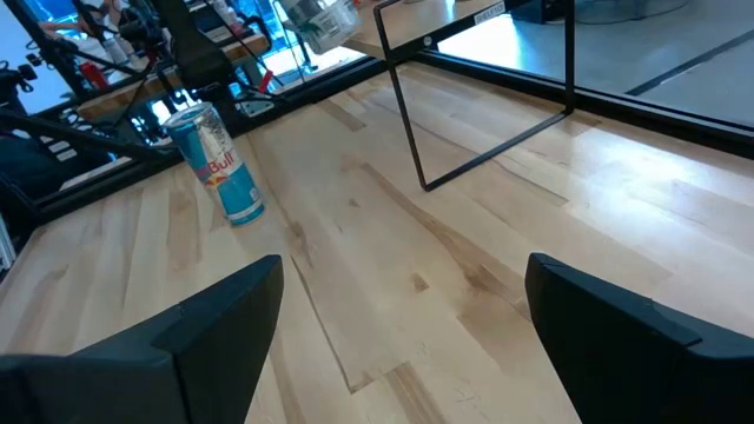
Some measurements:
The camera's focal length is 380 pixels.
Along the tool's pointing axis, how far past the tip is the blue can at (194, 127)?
Around 0.302 m to go.
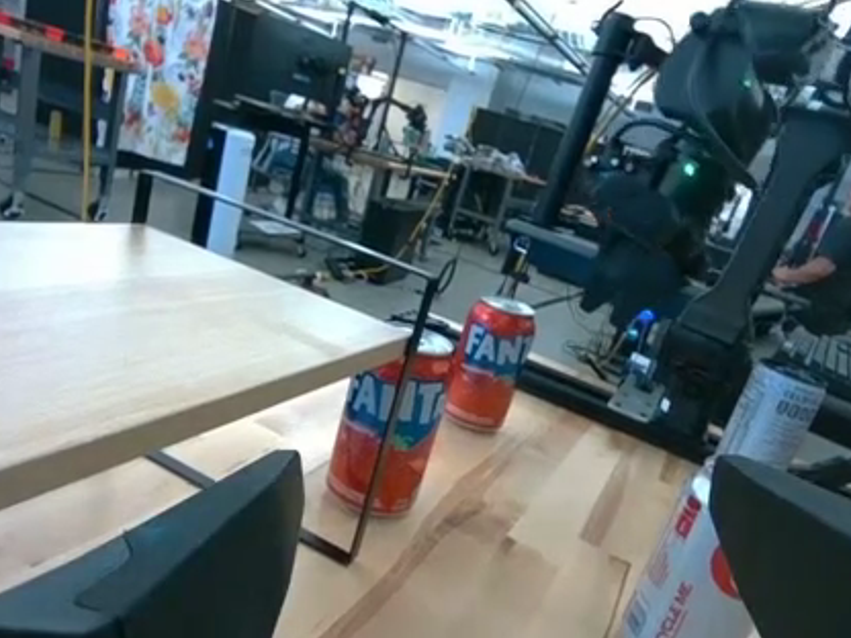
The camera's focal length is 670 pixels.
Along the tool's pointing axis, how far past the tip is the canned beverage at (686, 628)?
Around 0.198 m to go.
